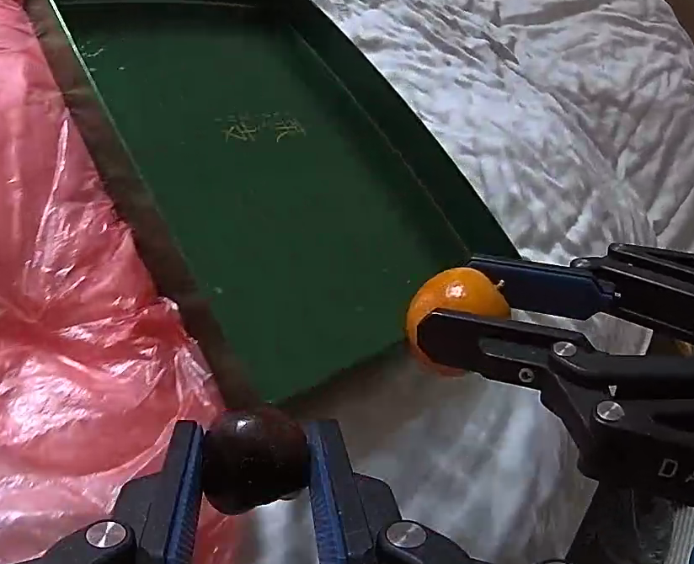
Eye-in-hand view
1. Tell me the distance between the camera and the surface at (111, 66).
Its depth is about 26.4 cm.
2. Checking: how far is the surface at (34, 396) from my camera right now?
It's about 15.0 cm away.
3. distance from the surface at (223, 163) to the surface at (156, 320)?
It comes to 11.3 cm.
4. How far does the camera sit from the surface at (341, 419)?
That's 22.4 cm.
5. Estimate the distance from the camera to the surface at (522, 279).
18.6 cm from the camera.
